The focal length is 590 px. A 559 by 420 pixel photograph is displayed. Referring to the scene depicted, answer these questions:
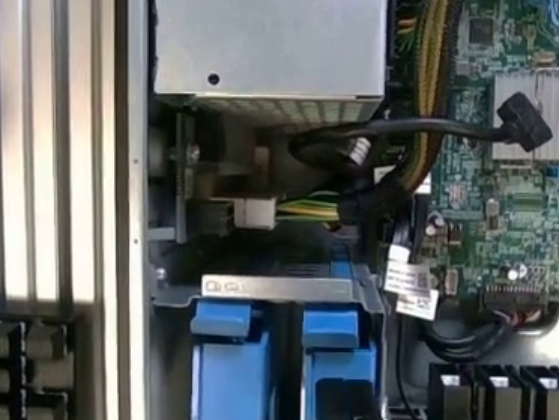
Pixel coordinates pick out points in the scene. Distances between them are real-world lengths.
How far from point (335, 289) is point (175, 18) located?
87mm

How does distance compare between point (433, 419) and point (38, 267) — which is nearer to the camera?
point (433, 419)

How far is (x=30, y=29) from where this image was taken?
34.0 cm

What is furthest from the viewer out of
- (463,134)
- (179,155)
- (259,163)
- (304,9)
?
(259,163)

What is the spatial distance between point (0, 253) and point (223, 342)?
228 millimetres

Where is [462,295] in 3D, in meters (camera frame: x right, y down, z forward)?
(0.096, 0.045, 0.307)

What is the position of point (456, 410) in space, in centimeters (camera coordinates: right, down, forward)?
(7.2, 8.2, 23.5)

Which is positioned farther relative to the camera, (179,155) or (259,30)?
(179,155)

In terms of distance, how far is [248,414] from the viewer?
177mm

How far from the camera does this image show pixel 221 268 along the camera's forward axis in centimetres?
18.7

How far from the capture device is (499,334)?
0.29m

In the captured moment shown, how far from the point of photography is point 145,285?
16.6 centimetres

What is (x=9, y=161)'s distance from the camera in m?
0.35

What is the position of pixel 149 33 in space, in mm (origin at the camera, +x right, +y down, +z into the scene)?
(-36, -48, 166)

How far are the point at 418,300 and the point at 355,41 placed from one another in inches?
5.12

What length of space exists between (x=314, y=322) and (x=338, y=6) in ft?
0.29

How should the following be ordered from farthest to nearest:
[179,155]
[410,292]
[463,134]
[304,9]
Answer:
1. [410,292]
2. [463,134]
3. [179,155]
4. [304,9]

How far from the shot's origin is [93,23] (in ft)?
1.10

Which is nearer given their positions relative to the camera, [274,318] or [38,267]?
[274,318]

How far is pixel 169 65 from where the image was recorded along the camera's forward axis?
6.39 inches

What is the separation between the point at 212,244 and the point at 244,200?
0.03 m

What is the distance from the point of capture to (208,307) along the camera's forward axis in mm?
176
